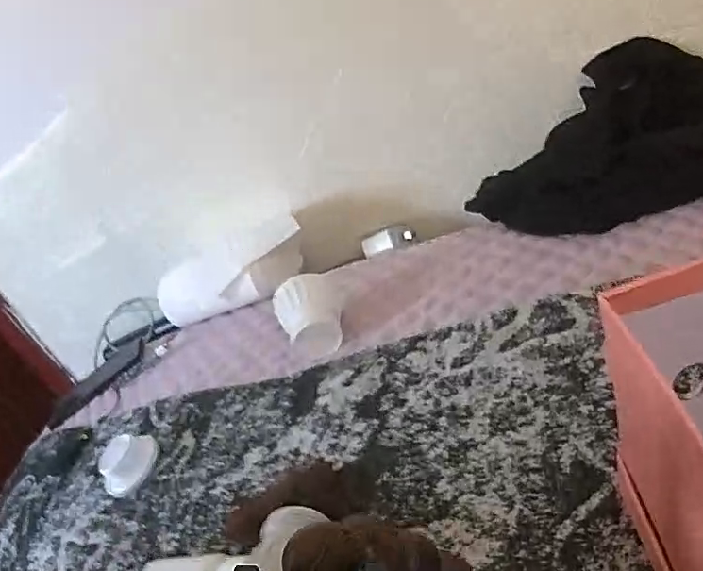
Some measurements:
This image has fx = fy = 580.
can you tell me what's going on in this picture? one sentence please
it's a tilted view of a surface covered in pink and dark patterned fabric against a pale wall, with a few white objects, a bunched-up black cloth and an open pinkish box on it.
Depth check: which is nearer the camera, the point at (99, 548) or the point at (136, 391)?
the point at (99, 548)
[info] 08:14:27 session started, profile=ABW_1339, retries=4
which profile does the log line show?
the log line shows profile ABW_1339.
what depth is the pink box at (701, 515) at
14.0 centimeters
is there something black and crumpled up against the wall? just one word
yes
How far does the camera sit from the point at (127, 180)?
70.1 centimeters
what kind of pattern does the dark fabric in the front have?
it has a mottled, blotchy pattern in black, grey and whitish tones.
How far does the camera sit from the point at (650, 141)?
44.8 centimeters
